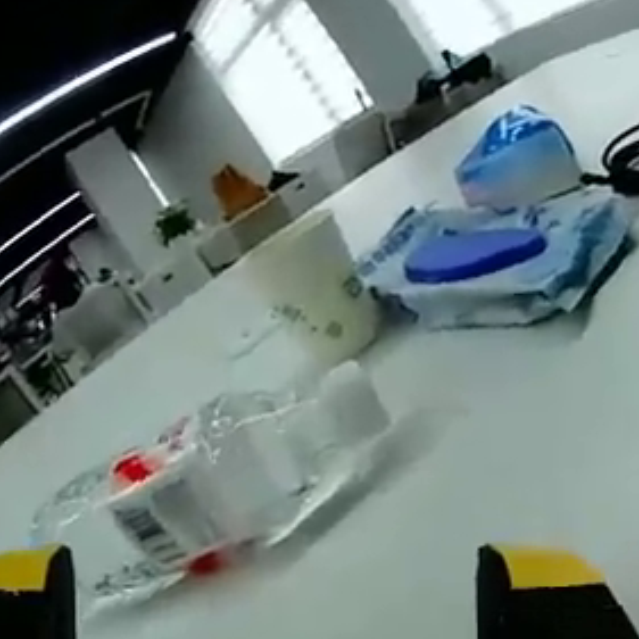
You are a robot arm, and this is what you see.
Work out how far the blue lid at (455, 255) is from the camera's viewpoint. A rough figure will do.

30 centimeters

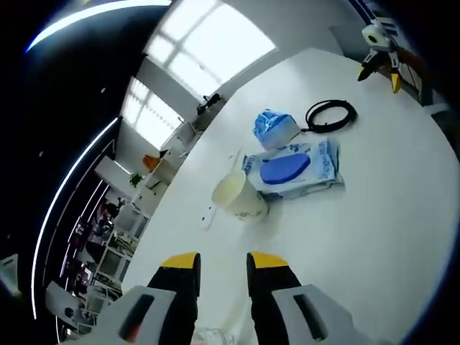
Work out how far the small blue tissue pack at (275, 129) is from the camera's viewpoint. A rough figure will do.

34 centimeters

